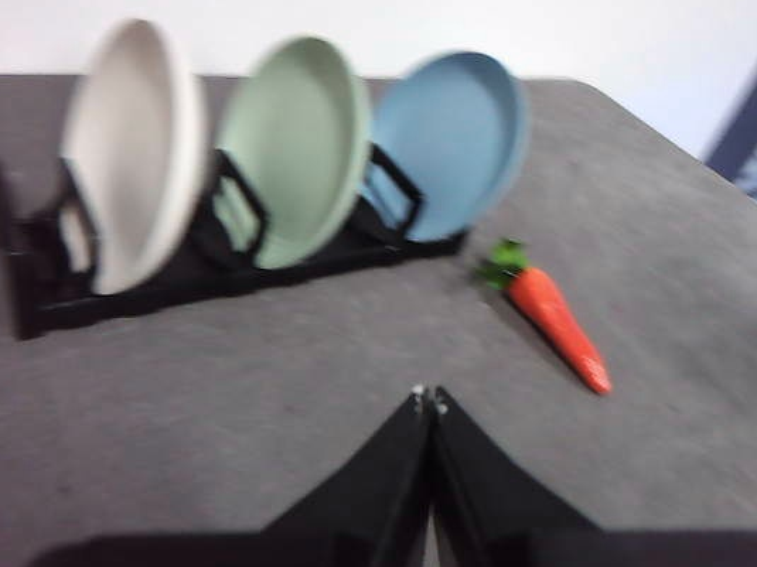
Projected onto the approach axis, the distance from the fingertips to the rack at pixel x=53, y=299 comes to 0.313 m.
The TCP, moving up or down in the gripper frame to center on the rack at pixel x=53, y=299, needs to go 0.103 m down.
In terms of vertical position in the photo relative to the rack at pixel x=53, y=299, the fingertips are further down.
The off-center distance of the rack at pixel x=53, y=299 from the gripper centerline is 0.269 m to the left.
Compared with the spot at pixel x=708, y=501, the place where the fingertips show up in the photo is higher.
